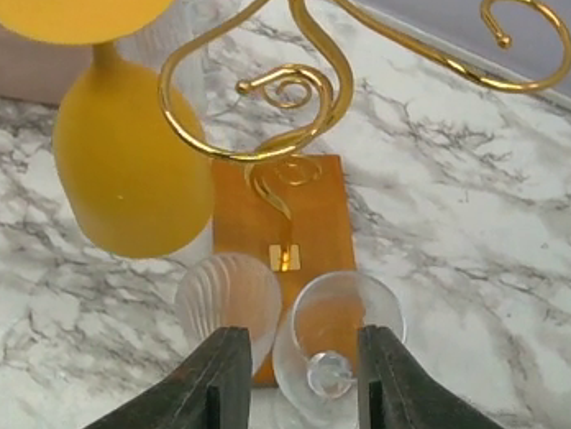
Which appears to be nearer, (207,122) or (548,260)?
(548,260)

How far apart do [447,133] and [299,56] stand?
0.18 meters

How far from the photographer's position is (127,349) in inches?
20.71

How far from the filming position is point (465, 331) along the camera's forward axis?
0.55 m

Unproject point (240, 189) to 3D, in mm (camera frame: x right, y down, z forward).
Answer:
(-39, -21, 582)

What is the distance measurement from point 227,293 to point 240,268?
1.5cm

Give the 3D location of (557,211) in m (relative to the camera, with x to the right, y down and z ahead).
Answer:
(0.266, -0.003, 0.614)

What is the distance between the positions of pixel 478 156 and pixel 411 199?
3.62 inches

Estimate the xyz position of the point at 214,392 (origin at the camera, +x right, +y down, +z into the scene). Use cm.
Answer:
(-1.1, 2.8, 10.0)

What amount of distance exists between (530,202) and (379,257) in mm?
167

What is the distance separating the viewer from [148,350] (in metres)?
0.53

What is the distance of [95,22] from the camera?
0.24 meters

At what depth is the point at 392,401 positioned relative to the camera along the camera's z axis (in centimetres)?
9.3

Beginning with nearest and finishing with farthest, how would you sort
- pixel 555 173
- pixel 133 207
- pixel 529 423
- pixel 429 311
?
pixel 133 207, pixel 529 423, pixel 429 311, pixel 555 173

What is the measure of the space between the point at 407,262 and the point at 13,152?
37.7cm

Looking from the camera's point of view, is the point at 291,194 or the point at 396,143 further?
the point at 396,143

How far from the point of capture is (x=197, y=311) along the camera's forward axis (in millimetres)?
340

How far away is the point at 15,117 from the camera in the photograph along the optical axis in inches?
25.09

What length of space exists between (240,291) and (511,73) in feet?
1.62

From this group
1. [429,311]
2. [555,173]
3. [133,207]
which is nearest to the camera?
[133,207]

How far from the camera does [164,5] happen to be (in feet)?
0.78

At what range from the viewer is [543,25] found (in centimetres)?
65.6

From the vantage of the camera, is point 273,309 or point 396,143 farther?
point 396,143
